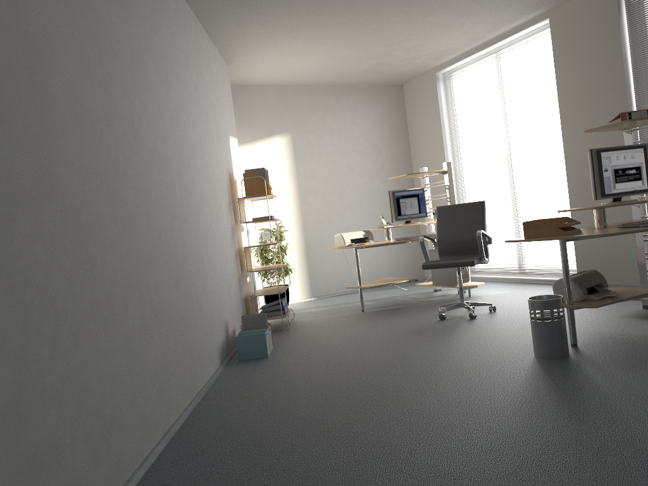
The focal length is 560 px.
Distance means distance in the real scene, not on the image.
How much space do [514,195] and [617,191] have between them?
279cm

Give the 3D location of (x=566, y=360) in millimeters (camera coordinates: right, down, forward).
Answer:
(1472, 712, 3403)

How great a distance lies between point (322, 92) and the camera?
799 centimetres

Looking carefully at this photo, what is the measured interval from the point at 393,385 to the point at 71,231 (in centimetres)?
203

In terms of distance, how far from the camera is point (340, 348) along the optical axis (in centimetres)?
451

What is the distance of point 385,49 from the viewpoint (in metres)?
6.67

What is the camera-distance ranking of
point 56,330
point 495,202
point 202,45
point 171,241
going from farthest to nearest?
point 495,202, point 202,45, point 171,241, point 56,330

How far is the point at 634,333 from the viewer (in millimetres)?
3846

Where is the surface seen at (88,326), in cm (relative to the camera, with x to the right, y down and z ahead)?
(-91, 32, 218)

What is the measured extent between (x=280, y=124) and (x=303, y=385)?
4.87 meters

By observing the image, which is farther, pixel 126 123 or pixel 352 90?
pixel 352 90

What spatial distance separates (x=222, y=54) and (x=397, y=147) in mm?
3313

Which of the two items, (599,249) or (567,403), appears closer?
(567,403)

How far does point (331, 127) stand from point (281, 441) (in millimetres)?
5975

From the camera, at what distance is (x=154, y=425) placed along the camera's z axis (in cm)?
276

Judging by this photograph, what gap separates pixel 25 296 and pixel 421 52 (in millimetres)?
6191

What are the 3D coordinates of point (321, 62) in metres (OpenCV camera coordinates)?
(-0.04, -2.22, 6.91)

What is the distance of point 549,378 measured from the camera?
3108mm

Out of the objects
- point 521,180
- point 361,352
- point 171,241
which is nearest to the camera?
point 171,241

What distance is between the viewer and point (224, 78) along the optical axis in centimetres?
618

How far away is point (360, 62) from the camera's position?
7.12m

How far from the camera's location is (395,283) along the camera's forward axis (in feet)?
20.6

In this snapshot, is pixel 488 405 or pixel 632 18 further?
pixel 632 18
